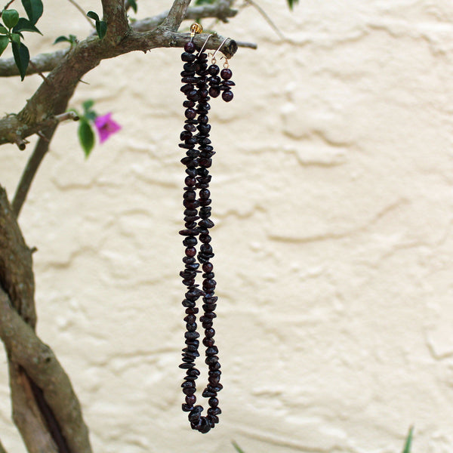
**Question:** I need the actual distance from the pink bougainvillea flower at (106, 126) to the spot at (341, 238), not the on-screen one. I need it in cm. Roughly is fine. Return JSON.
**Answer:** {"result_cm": 22}

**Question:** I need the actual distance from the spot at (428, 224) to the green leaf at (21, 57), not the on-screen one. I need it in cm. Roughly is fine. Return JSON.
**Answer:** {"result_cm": 41}

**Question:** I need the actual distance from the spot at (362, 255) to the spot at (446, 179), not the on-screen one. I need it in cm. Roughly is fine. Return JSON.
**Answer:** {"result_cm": 9}

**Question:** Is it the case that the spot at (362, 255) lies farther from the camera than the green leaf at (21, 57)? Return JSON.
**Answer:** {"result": true}

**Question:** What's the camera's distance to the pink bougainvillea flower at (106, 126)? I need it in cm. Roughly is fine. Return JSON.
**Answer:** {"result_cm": 67}

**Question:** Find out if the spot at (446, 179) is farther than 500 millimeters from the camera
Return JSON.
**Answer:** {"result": true}

